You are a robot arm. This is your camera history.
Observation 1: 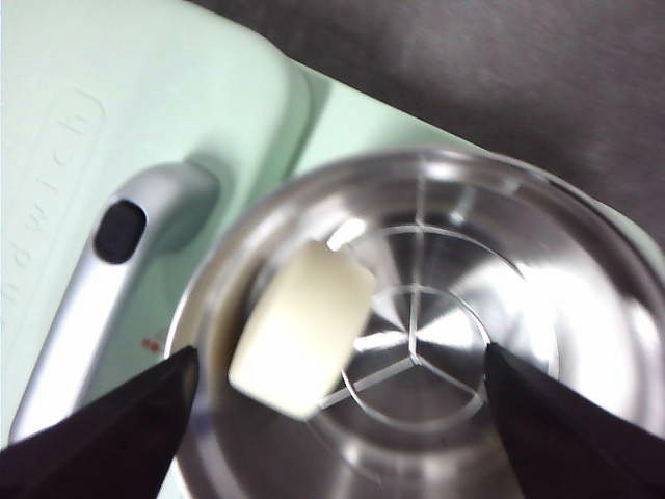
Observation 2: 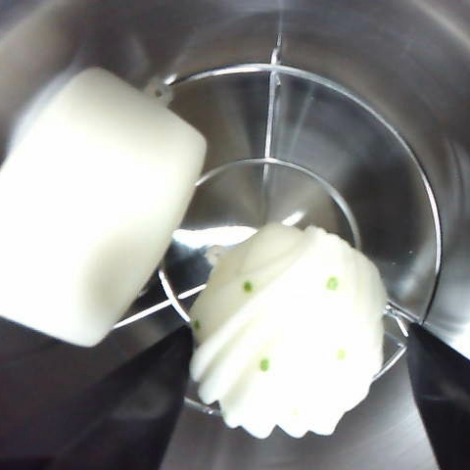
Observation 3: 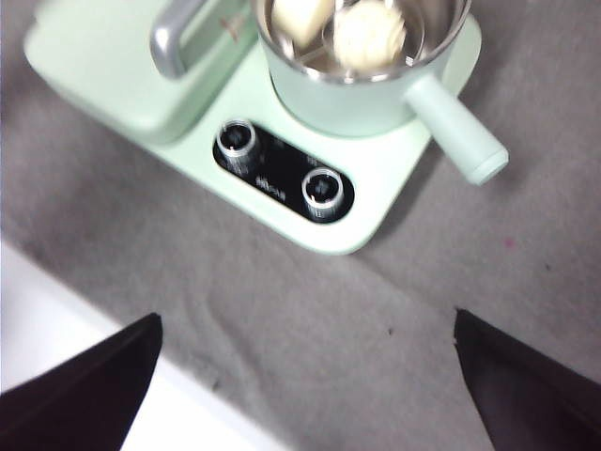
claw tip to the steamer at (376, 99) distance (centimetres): 22.2
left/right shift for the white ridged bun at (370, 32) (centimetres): right by 4.6
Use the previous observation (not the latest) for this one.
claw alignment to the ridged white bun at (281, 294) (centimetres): left by 0.5; up by 2.3
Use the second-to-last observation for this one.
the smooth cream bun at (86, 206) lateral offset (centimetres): left by 4.3
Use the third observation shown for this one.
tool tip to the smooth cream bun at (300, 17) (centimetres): 27.9
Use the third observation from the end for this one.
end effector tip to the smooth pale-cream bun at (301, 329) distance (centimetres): 3.1
